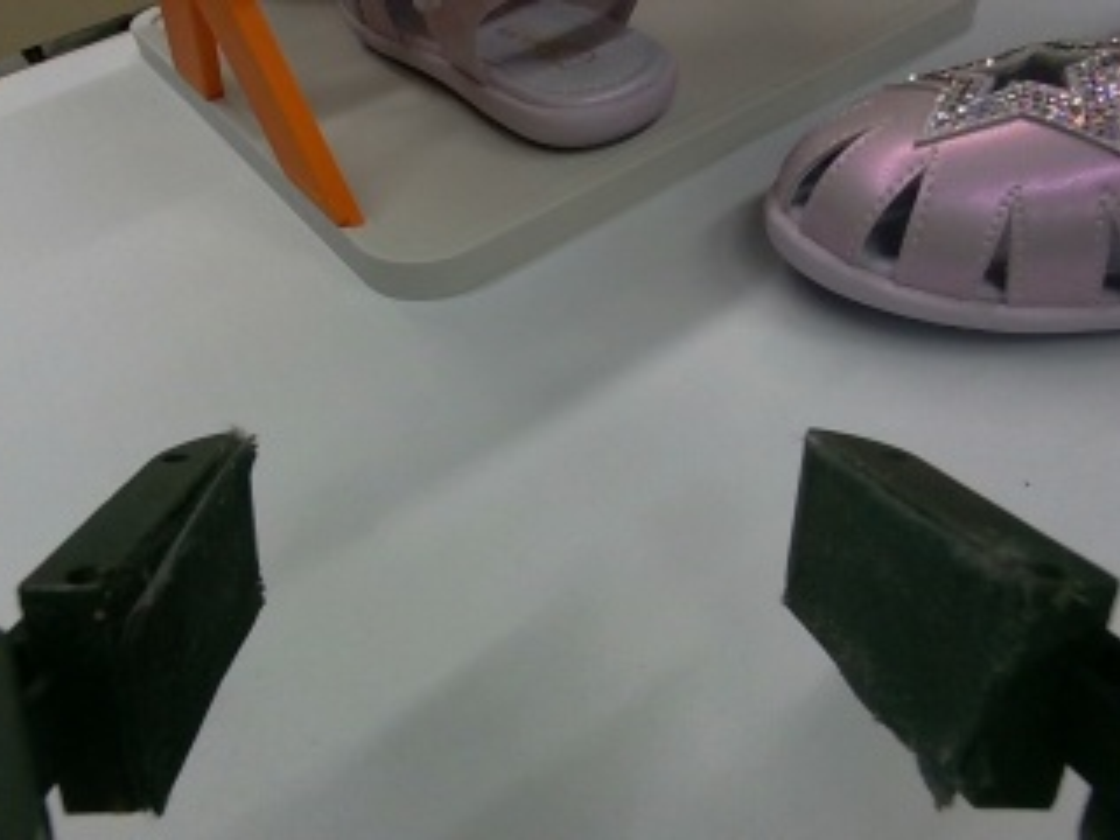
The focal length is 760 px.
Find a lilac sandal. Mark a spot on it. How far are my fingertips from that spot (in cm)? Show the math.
Where the fingertips would meet: pixel (530, 470), depth ≈ 11.4 cm
Lilac sandal: pixel (988, 204), depth ≈ 15.0 cm
Forward = object depth - fingertip depth = 15.0 - 11.4 = 3.6 cm
Right of the fingertips ≈ 9.5 cm
Down from the fingertips ≈ -5.0 cm
Total distance = √(forward² + right² + down²) = √(3.6² + 9.5² + (-5.0)²) = 11.3 cm
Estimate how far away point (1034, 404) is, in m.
0.16
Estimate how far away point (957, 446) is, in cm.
15.2
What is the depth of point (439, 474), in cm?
16.3
